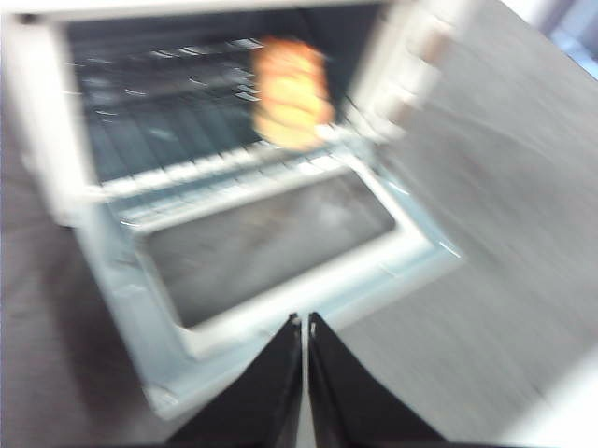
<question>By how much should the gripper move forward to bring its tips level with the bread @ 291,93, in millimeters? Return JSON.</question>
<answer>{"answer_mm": 253}</answer>
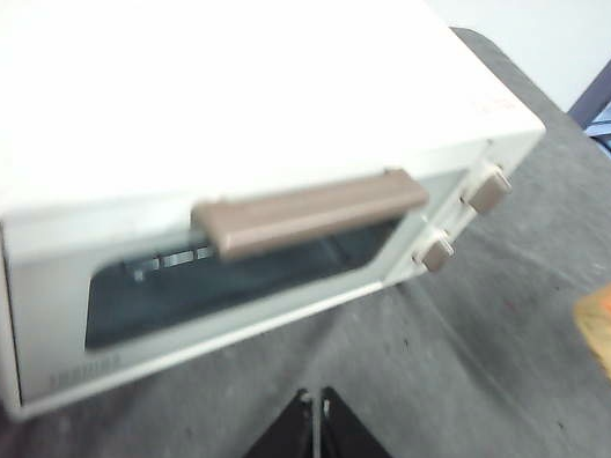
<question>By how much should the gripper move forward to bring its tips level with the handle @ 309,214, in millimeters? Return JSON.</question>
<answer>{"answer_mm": 135}</answer>
